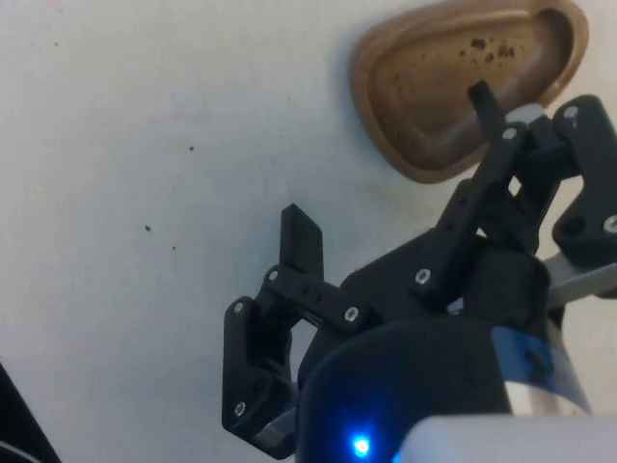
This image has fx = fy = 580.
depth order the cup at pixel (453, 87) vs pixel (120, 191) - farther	pixel (120, 191)
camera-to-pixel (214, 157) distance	0.305 metres
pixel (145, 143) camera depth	0.305 metres
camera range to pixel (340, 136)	0.290 metres
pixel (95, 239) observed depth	0.347 metres
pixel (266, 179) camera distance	0.309 metres
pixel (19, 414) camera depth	0.468 metres
